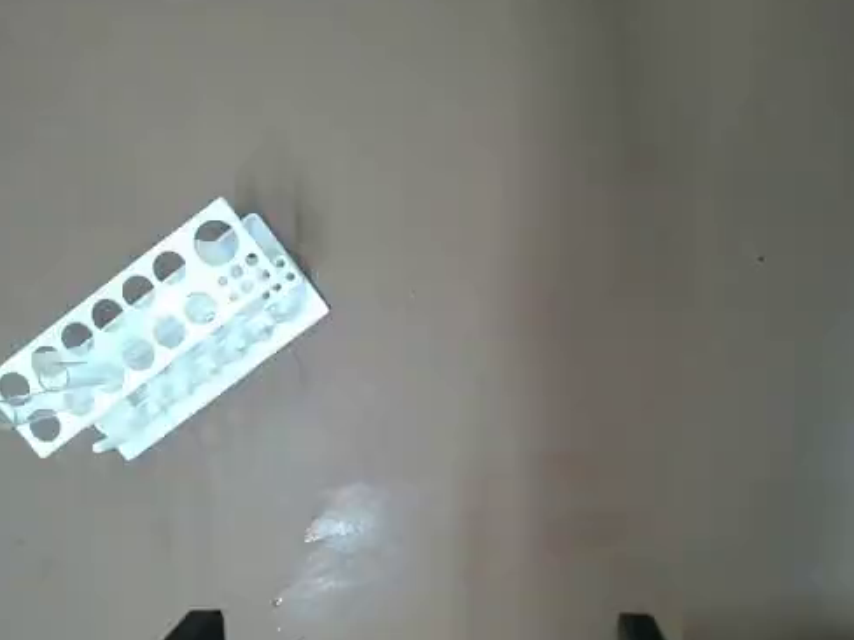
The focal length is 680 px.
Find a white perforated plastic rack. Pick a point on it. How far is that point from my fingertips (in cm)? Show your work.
Where the fingertips would meet: at (425, 625), depth: about 15.6 cm
White perforated plastic rack: at (216, 298), depth: about 47.1 cm
Ahead = object depth - fingertip depth = 47.1 - 15.6 = 31.5 cm
Right of the fingertips: about -16.2 cm
Down from the fingertips: about -12.5 cm
Total distance = sqrt(ahead^2 + right^2 + down^2) = sqrt(31.5^2 + (-16.2)^2 + (-12.5)^2) = 37.6 cm
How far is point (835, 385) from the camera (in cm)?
58.7
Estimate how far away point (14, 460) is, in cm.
58.7
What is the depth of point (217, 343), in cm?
55.8
